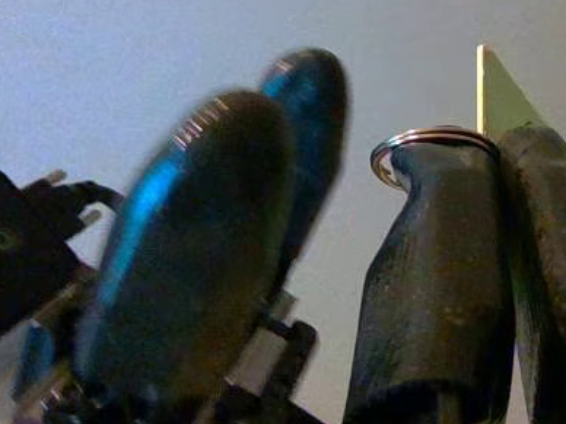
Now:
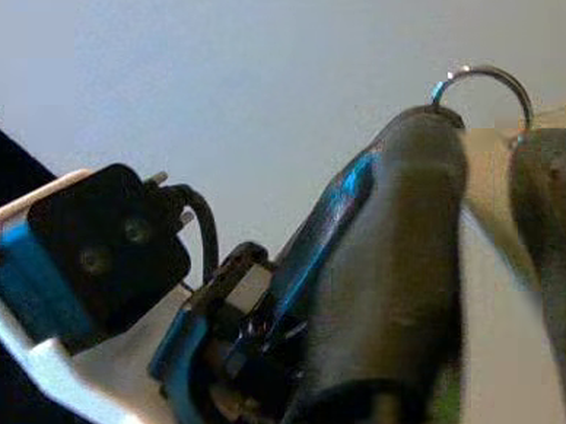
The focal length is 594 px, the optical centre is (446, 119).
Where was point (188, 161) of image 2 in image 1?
[128, 168]
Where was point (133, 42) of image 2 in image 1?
[60, 51]
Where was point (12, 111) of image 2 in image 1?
out of view
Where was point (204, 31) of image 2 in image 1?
[136, 34]
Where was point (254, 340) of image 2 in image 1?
moved
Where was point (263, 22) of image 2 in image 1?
[196, 22]
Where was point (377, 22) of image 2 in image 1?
[314, 16]
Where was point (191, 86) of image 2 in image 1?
[126, 92]
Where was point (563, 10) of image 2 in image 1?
out of view
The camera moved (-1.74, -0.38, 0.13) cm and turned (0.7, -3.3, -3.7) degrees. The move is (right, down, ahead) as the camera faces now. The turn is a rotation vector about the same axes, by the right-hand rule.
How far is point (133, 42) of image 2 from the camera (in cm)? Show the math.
In image 1: (60, 51)
Lens distortion: small
Without the rotation = (60, 51) rotated by (-0.7, 3.3, 3.7) degrees = (112, 38)
Shift in x = 112 - 133 = -21 px
Pixels from centre = 112 - 446 = -334 px
Depth = (focal length * move right - pixels from centre * move ahead) / shift = (594 * (-1.74) - (-334) * 0.13) / (-21) = (-1033.56 - (-43.42)) / (-21) = -990.14 / (-21) = 47.1 cm
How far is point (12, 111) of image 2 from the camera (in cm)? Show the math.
In image 1: out of view, so can't triangulate
Depth ~ 45.4 cm
